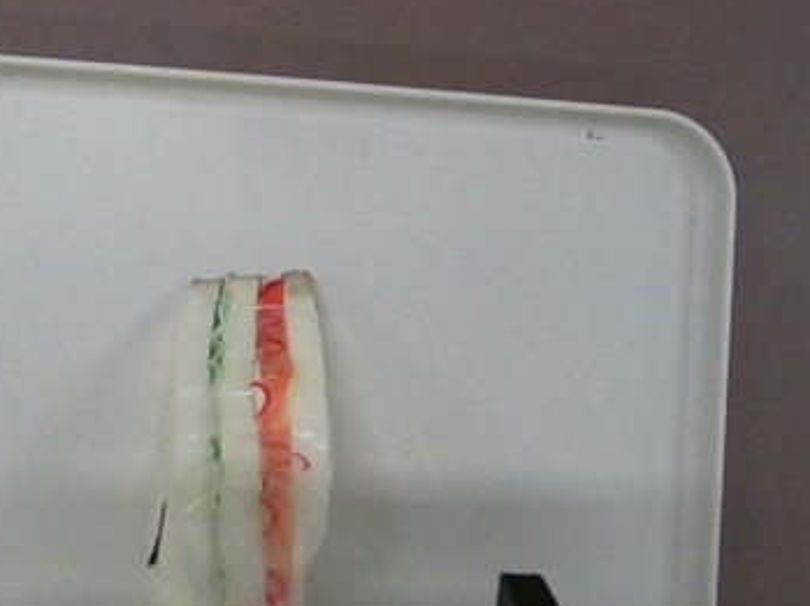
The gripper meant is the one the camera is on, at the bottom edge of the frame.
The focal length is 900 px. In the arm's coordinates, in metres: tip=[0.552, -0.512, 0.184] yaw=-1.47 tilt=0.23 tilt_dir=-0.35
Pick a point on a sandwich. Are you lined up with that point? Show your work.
Sandwich: pixel (240, 481)
Where the gripper would land: (226, 479)
Error right in the image ≈ 0.004 m
Error up in the image ≈ 0.000 m
Image right, in the arm's axes = (cos(yaw), sin(yaw)) = (cos(-1.47), sin(-1.47)) = (0.101, -0.995)
Image up, in the arm's axes = (-sin(yaw), cos(yaw)) = (0.995, 0.101)
Move = error right × image right + error up × image up = 0.004 × (0.101, -0.995) + 0.000 × (0.995, 0.101) = (0.000, -0.004) m
New position = tip + move = (0.552, -0.512) + (0.000, -0.004) = (0.552, -0.516) m
Distance to move = √(0.000² + (-0.004)²) = 0.004 m
Lined up (within 0.02 m)? 0.004 < 0.02, so yes
